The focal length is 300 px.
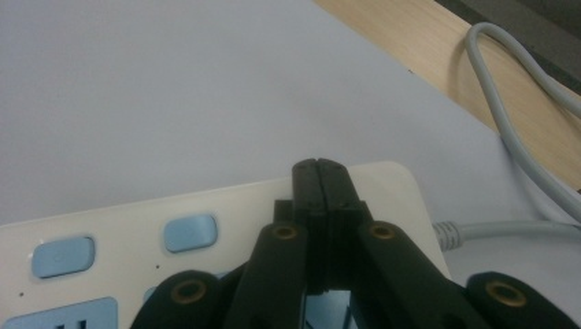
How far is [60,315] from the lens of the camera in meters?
0.095

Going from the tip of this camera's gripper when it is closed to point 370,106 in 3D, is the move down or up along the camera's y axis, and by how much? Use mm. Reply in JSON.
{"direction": "up", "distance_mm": 40}

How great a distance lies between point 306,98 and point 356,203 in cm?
10.3

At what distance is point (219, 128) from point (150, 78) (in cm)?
5.0

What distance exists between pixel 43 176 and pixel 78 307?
0.255 feet

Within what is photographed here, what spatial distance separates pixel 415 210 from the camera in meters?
0.121

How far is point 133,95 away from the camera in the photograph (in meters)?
0.161

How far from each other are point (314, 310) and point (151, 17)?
187 mm

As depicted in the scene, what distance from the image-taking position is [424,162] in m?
0.164

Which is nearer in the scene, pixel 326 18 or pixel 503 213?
pixel 503 213

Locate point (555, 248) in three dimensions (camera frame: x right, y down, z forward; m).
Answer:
(0.137, 0.044, 0.153)

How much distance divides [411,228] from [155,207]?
9.9 cm

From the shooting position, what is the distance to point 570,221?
0.159 m

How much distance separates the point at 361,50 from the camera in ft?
0.619

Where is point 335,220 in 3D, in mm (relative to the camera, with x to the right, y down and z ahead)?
(12, 15, 79)

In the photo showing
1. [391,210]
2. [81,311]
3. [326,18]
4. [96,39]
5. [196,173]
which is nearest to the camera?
[81,311]

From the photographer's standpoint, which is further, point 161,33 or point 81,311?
point 161,33

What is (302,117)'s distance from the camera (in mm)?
167

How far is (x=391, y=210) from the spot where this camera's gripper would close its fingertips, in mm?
35

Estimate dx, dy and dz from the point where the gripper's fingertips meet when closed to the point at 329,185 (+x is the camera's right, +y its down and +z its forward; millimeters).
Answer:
(3, 0, -23)

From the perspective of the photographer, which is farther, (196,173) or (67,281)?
(196,173)

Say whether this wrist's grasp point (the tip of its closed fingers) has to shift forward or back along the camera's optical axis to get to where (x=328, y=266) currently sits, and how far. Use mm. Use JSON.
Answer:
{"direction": "back", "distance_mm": 33}

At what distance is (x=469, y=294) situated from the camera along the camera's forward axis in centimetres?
5.6

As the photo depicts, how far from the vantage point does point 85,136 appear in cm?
15.0

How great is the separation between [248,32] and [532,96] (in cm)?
21.0

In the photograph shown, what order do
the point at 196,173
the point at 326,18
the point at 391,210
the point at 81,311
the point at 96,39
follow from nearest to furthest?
the point at 81,311, the point at 391,210, the point at 196,173, the point at 96,39, the point at 326,18

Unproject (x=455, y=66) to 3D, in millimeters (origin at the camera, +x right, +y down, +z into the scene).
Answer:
(123, -73, 220)
